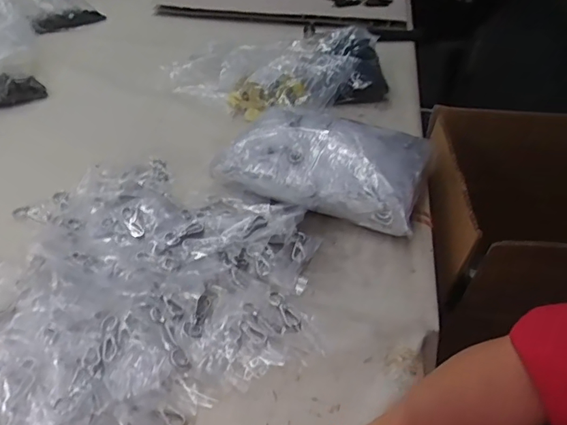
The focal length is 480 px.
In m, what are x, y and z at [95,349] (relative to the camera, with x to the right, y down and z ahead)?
(-0.155, 0.114, 0.397)

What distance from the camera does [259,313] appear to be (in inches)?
17.92

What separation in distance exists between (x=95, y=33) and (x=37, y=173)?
1.703 feet

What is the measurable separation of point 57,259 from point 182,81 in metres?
0.44

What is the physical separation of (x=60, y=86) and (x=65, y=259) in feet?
1.49

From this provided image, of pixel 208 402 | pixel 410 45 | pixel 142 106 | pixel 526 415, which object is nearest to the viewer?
pixel 526 415

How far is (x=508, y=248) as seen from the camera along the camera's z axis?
1.602ft

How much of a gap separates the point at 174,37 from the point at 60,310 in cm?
83.6

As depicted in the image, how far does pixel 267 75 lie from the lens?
78.5 cm

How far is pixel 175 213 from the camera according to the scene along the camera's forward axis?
54.8cm

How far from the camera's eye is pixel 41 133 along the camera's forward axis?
0.73 m

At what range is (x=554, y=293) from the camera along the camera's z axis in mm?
530

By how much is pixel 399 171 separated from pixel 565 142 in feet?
1.12

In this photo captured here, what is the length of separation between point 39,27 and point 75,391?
33.40 inches

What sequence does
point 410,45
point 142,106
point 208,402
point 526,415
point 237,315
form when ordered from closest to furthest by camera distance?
point 526,415 → point 208,402 → point 237,315 → point 142,106 → point 410,45

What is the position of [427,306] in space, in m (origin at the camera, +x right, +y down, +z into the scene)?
(0.145, 0.095, 0.482)

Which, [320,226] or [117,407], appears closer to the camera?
[117,407]

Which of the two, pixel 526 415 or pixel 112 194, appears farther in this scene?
pixel 112 194

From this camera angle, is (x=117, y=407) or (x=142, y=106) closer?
(x=117, y=407)

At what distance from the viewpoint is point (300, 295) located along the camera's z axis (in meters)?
0.49

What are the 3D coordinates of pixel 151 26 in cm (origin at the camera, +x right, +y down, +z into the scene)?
(-30.4, -42.8, 110.3)

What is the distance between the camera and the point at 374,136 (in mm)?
597

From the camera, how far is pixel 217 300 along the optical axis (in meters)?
0.46
